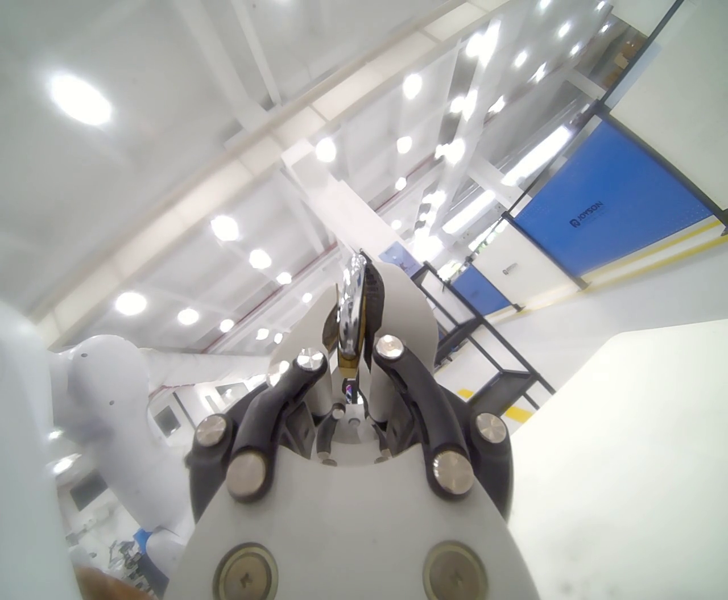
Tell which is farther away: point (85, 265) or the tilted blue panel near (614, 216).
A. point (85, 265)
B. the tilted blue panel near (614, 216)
A. point (85, 265)
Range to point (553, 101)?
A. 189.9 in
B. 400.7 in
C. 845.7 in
A. 189.9 in
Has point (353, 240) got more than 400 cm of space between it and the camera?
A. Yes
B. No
B. No
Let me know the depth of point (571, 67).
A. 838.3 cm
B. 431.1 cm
B. 431.1 cm
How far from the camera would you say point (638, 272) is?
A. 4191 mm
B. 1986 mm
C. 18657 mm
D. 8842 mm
B. 1986 mm
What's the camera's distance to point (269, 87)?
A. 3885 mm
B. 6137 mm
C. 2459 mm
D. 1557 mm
C. 2459 mm
